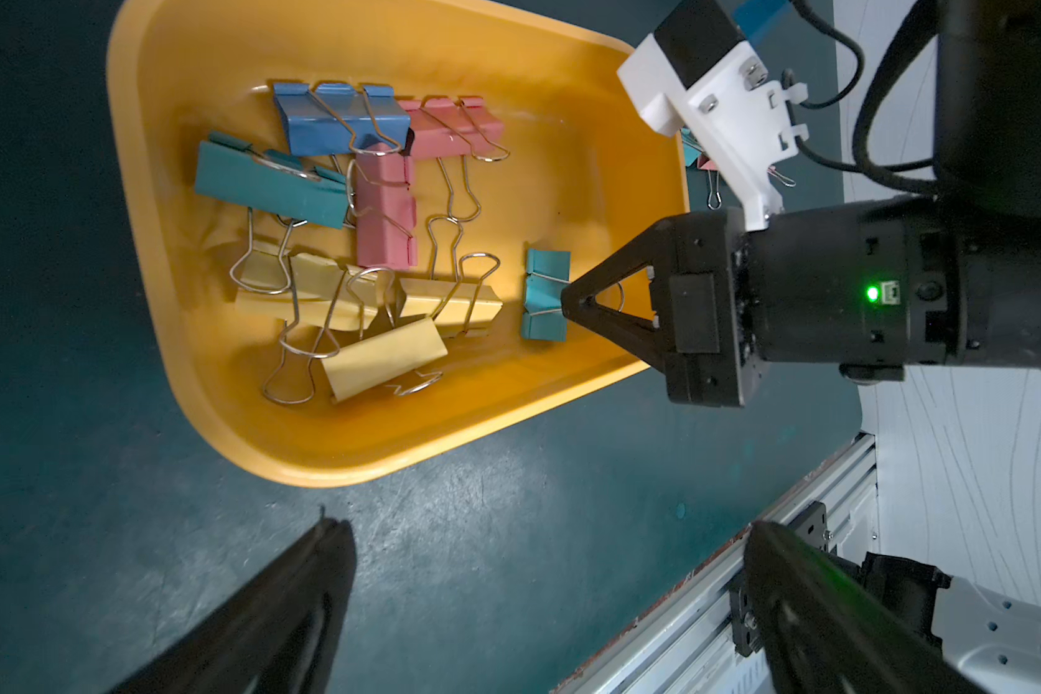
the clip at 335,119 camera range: 17 cm
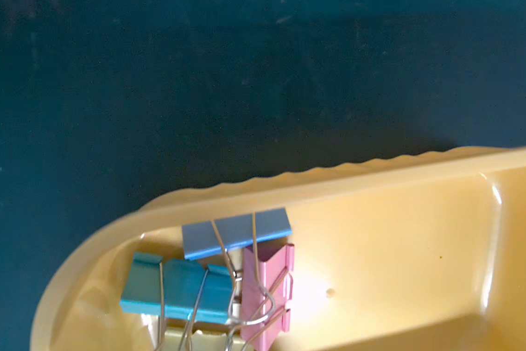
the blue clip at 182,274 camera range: 15 cm
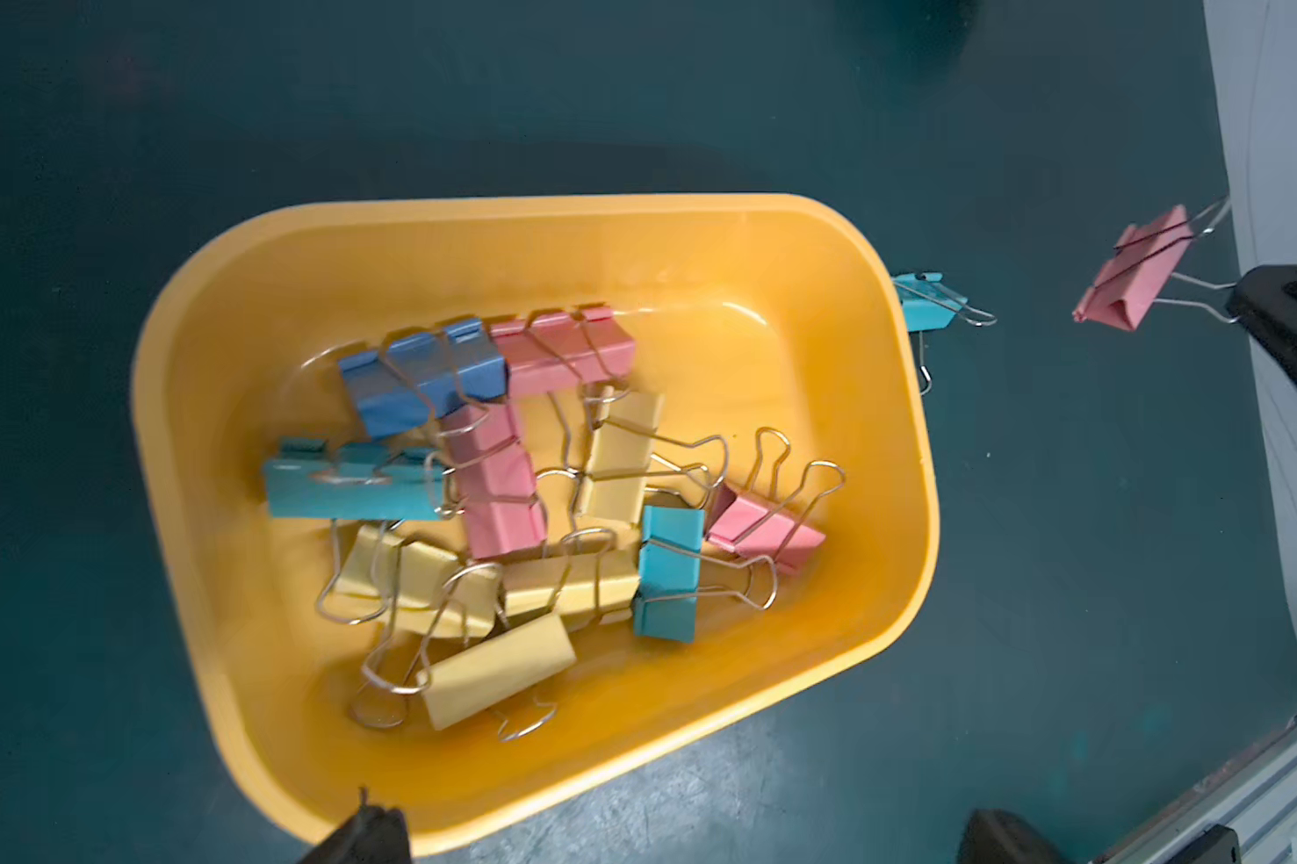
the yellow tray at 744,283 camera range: 26 cm
